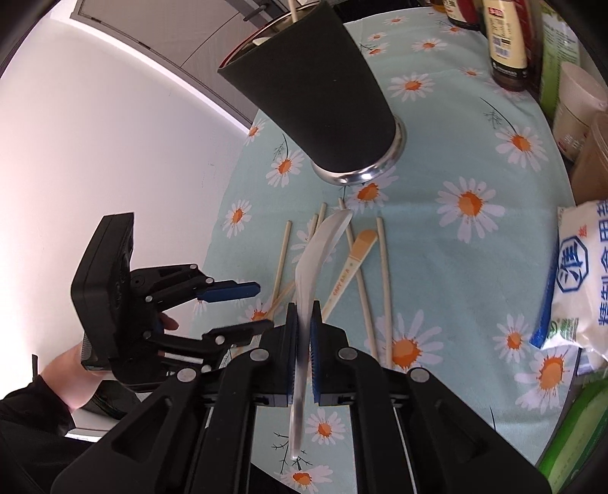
Of pixel (338, 395) and the white ceramic spoon at (320, 247), is the latter farther from the camera? True or false?
True.
Of pixel (260, 105) and pixel (459, 401), is the latter farther from the camera? True or false?
False.
Of pixel (228, 274) and pixel (351, 370), is the latter farther from the camera? True or false?
False.
